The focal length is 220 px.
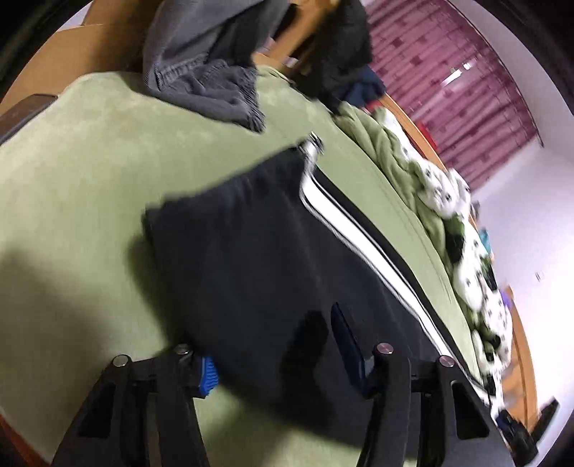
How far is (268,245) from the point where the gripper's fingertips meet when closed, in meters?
0.038

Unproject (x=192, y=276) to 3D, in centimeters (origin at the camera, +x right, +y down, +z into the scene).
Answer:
(-4.3, 1.3, 9.7)

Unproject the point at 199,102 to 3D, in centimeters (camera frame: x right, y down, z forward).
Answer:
(-8.1, -14.0, 16.6)

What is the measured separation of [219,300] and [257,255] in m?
0.038

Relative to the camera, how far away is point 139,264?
83mm

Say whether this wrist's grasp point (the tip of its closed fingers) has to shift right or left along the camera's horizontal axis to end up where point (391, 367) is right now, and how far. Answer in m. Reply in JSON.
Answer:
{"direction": "right", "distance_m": 0.038}

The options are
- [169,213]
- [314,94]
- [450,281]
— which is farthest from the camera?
[450,281]

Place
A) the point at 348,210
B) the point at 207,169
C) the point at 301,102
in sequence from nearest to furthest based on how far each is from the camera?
the point at 207,169, the point at 348,210, the point at 301,102

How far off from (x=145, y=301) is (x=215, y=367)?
0.041m

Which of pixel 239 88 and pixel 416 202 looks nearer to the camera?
pixel 239 88

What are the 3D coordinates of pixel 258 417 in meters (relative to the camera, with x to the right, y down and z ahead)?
(-0.013, 0.082, 0.083)

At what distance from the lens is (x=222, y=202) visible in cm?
13.0

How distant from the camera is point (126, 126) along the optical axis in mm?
103

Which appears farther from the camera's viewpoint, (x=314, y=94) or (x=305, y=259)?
(x=314, y=94)

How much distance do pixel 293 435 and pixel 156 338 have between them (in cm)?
8.6

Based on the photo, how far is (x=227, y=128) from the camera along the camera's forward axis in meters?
0.196

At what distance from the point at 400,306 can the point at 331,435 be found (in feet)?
0.547

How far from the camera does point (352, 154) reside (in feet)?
1.718

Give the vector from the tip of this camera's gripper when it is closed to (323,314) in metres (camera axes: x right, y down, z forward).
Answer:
(0.025, 0.007, 0.002)

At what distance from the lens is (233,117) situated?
0.649 ft

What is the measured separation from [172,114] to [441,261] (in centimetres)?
94.3

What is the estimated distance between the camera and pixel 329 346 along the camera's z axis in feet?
0.400

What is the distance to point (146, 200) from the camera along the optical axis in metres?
0.099

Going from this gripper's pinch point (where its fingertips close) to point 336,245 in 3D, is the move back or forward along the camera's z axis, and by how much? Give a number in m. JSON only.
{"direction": "forward", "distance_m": 0.061}

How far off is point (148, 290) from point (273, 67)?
0.685 meters

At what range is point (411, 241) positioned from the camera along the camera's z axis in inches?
18.49

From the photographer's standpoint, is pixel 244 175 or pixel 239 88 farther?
pixel 239 88
